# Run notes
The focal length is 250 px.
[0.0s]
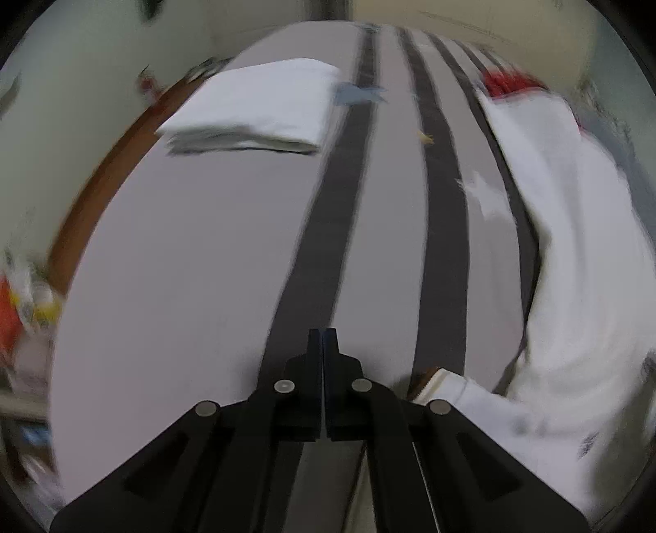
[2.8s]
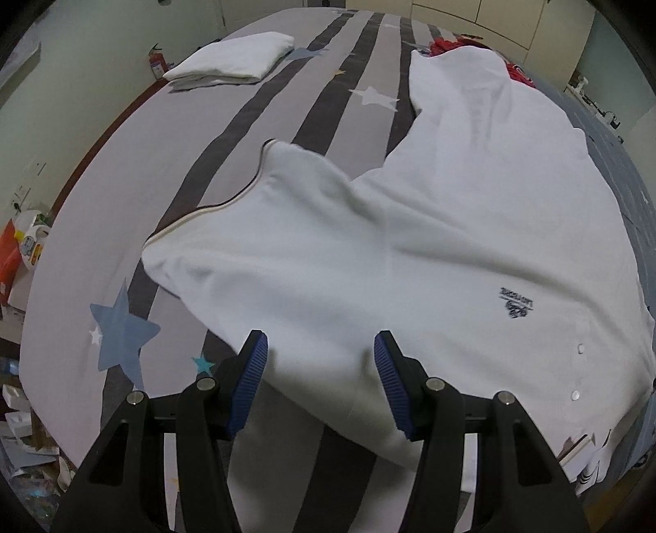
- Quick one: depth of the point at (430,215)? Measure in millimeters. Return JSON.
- {"value_mm": 195}
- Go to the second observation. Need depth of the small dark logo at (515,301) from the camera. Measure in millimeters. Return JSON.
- {"value_mm": 172}
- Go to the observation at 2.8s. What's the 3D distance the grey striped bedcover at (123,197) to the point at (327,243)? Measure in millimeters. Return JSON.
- {"value_mm": 272}
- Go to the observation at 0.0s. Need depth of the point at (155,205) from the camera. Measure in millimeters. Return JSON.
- {"value_mm": 219}
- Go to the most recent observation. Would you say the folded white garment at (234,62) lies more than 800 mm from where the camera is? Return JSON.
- {"value": false}
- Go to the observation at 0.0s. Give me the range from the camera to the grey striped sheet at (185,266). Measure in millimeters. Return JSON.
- {"value_mm": 186}
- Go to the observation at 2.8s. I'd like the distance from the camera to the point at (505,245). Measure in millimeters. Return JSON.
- {"value_mm": 188}
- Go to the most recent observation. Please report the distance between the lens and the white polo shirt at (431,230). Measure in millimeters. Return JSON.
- {"value_mm": 189}
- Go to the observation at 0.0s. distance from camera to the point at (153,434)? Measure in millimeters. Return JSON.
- {"value_mm": 131}
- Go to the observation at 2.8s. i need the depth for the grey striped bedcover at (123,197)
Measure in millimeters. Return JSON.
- {"value_mm": 241}
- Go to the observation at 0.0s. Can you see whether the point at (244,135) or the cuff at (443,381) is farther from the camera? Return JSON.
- {"value": "point at (244,135)"}
